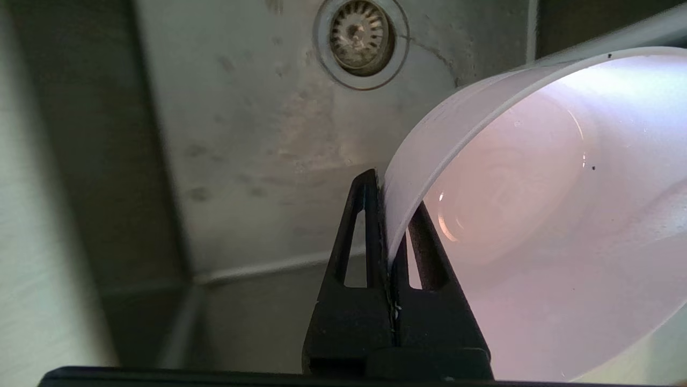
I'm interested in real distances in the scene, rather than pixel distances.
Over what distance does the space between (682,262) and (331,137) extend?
341 millimetres

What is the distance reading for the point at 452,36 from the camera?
438 millimetres

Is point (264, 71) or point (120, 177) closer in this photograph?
point (120, 177)

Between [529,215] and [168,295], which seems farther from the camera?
[168,295]

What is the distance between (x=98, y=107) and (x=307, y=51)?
0.228 m

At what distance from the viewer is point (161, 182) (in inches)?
14.93

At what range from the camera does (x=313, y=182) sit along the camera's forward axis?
437mm

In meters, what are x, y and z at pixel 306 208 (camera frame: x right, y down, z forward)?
(-0.048, 0.012, 0.441)

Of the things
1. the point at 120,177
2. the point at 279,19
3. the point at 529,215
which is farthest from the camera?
the point at 279,19

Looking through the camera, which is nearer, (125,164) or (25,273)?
(25,273)

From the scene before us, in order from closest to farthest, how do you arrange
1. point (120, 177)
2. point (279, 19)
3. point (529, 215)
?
1. point (529, 215)
2. point (120, 177)
3. point (279, 19)

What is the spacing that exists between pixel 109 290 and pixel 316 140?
0.269 metres

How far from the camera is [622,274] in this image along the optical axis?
0.554 feet

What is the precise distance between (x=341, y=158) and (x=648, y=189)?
12.47 inches

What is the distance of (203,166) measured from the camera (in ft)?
1.321

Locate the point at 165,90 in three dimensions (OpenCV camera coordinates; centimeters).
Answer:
(-19.5, -11.7, 37.4)

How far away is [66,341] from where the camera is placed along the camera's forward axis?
8.11 inches

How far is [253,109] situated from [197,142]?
0.243 feet

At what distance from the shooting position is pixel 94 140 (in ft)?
0.788

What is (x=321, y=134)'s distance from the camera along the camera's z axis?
1.403ft

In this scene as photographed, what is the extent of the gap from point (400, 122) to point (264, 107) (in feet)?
0.558

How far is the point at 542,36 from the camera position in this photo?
0.439m

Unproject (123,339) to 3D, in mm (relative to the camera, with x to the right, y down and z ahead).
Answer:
(-151, 96, 234)
